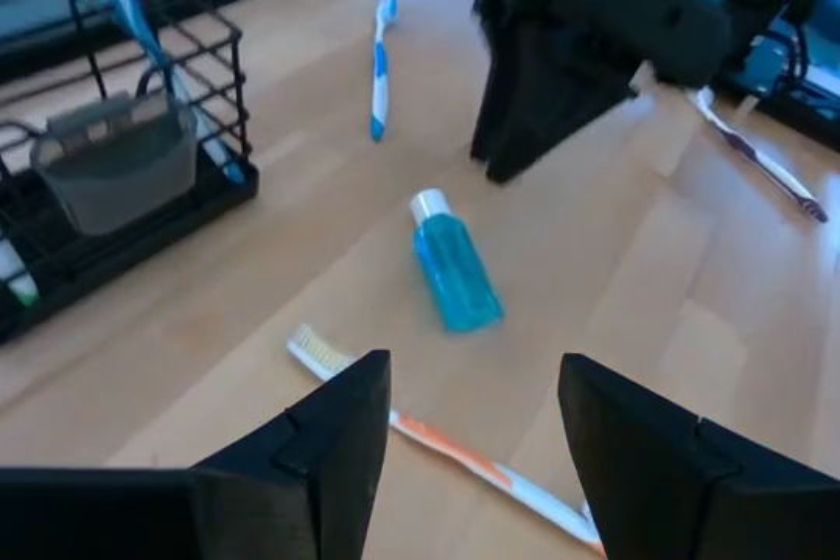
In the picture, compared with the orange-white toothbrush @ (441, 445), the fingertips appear higher.
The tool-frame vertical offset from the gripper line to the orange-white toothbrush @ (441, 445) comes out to 10 cm down.
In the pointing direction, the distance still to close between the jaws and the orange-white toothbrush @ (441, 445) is 10 cm.
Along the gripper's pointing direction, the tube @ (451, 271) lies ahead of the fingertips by 18 cm.
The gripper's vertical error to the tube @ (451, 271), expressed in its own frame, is 4 cm down.
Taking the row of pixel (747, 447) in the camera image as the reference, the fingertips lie above it.
